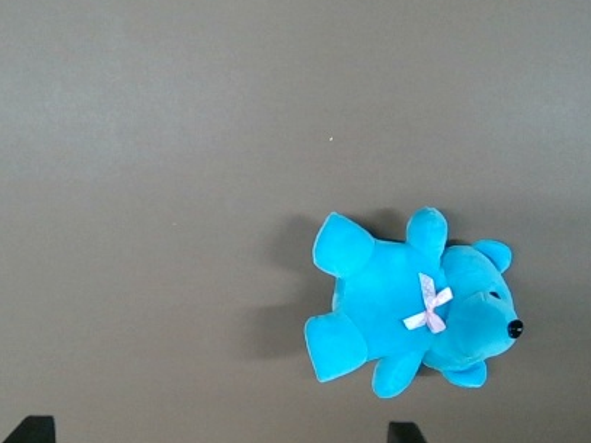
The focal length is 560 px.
measured depth of the spot at x=472, y=440 = 578 millimeters.
estimated depth of the spot at x=508, y=77 = 536 millimeters.
the spot at x=282, y=55 ↔ the spot at x=508, y=77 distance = 209 millimeters.
depth to the spot at x=228, y=378 = 566 millimeters.
3D distance between the spot at x=39, y=379 and the spot at x=228, y=378 = 196 millimeters.
